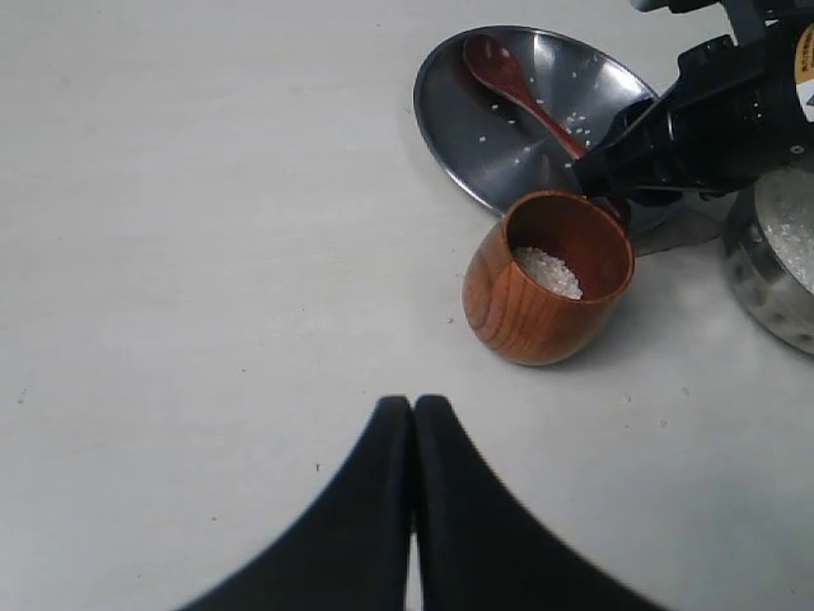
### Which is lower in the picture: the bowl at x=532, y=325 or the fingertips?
the fingertips

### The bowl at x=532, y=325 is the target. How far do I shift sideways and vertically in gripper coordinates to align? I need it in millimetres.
right: 59mm, down: 54mm

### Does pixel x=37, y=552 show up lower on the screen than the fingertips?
yes

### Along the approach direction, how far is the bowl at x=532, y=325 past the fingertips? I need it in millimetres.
roughly 171mm

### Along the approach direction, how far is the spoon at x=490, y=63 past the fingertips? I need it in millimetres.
roughly 393mm

